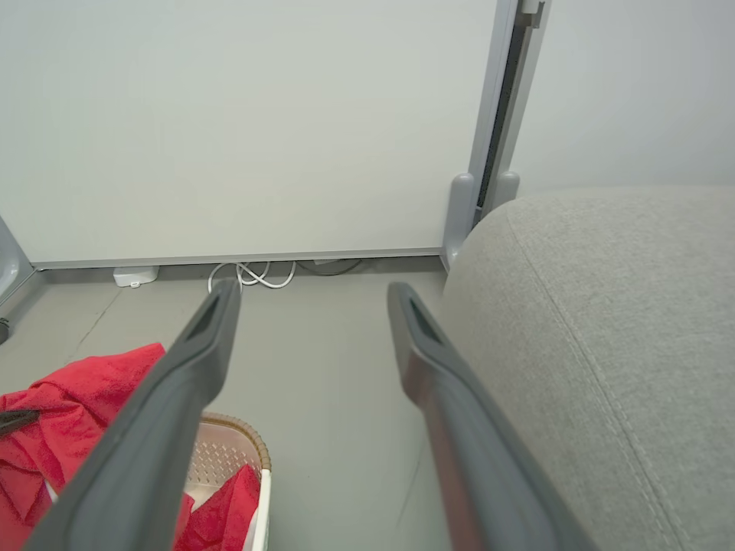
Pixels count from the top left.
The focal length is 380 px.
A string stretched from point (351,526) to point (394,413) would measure 0.17 metres.
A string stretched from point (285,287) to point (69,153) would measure 0.49 metres.
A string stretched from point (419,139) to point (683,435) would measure 0.55 metres.
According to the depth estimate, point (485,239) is 0.41 metres from the camera.
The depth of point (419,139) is 0.65 metres.
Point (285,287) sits 0.82 metres from the camera.
